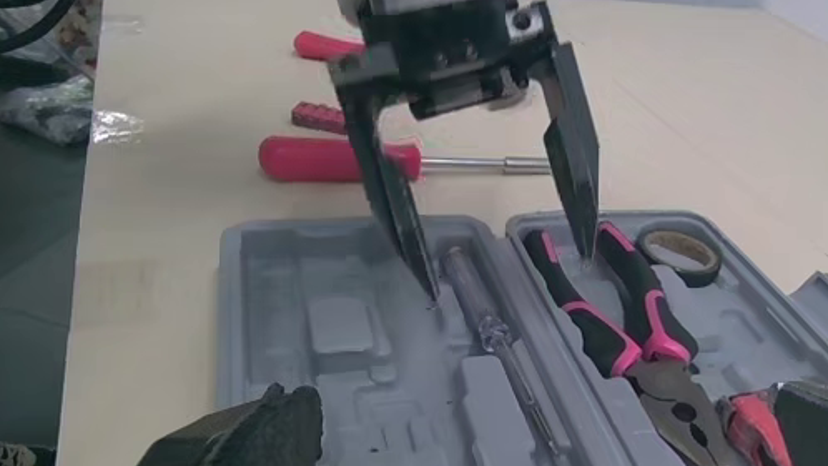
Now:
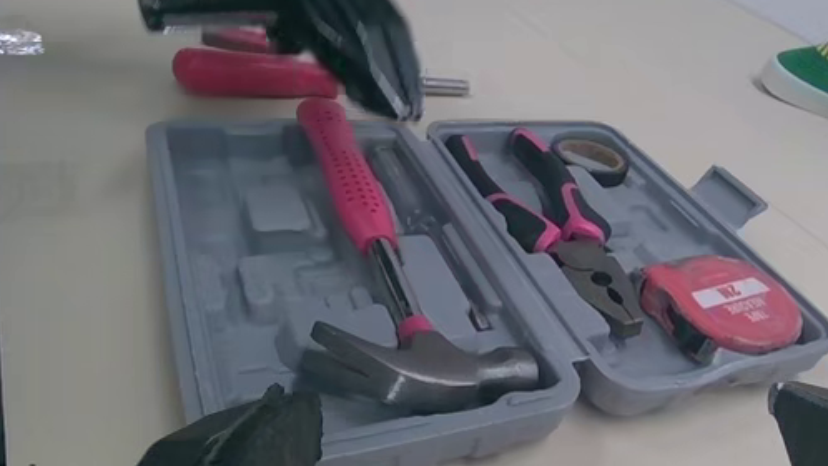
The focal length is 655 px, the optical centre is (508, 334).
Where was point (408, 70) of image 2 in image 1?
moved
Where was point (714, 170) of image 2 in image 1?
[817, 276]
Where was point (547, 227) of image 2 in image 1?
[627, 345]
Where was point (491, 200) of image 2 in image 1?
[567, 310]
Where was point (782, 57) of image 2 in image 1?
out of view
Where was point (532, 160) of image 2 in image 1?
[616, 259]
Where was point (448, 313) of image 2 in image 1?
[510, 456]
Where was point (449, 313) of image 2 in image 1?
[512, 456]
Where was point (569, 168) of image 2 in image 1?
[655, 269]
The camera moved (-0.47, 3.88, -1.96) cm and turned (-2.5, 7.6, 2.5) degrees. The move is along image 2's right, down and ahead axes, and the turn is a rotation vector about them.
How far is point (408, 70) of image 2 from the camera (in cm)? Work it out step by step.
In image 1: it moved, so can't triangulate
Depth ≈ 22.7 cm
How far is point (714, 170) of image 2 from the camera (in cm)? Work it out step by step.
In image 1: (817, 276)
Lens distortion: small
With the camera's turn undone = (817, 276) rotated by (2.5, -7.6, -2.5) degrees = (715, 240)
Parallax in y = 240 - 170 = 70 px
Pixels from centre = 240 - 334 = -94 px
Depth = (focal length × move down - pixels from centre × move ahead) / parallax = (655 × 3.88 - (-94) × (-1.96)) / 70 = (2541.4 - 184.24) / 70 = 2357.16 / 70 = 33.7 cm
